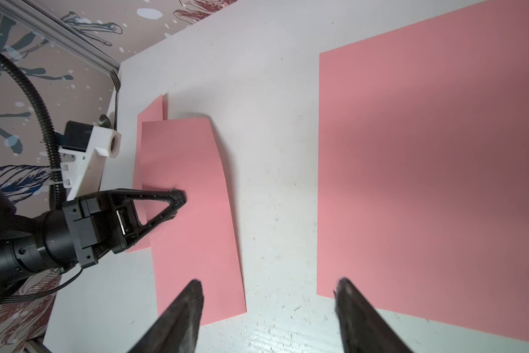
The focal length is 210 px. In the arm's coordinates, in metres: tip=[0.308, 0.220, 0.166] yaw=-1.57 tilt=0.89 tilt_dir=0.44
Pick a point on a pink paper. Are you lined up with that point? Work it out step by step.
Pink paper: at (441, 146)
Where the gripper would land if lowered vertically: (335, 263)
Offset right in the picture ~ 0.113 m
Offset up in the picture ~ 0.106 m
Picture right, in the arm's axes = (cos(yaw), sin(yaw)) = (cos(-1.57), sin(-1.57)) = (0.001, -1.000)
Picture up, in the arm's axes = (-sin(yaw), cos(yaw)) = (1.000, 0.001)
Move = offset right * picture right + offset up * picture up = 0.113 * (0.001, -1.000) + 0.106 * (1.000, 0.001) = (0.106, -0.113) m
Target = tip + move = (0.308, 0.220) + (0.106, -0.113) = (0.414, 0.107) m
Length of the move = sqrt(0.106**2 + (-0.113)**2) = 0.155 m
Lined up (within 0.02 m)? 0.155 >= 0.02, so no
